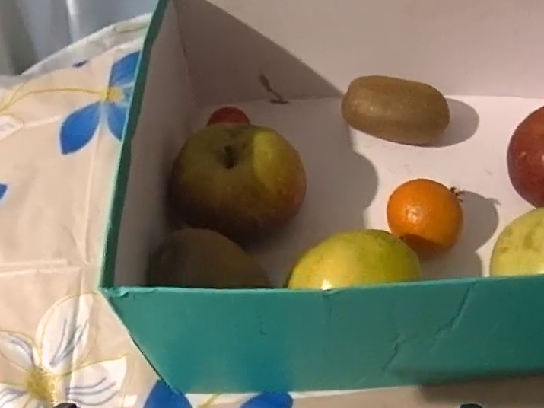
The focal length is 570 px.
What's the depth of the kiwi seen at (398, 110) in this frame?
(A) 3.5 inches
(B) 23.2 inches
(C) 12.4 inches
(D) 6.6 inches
(C)
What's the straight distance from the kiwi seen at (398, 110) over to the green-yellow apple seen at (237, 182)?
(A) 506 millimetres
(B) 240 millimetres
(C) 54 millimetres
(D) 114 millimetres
(D)
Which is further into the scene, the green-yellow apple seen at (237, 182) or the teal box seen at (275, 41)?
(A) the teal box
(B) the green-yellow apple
(A)
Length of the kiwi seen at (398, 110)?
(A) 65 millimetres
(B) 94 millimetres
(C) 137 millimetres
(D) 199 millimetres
(A)
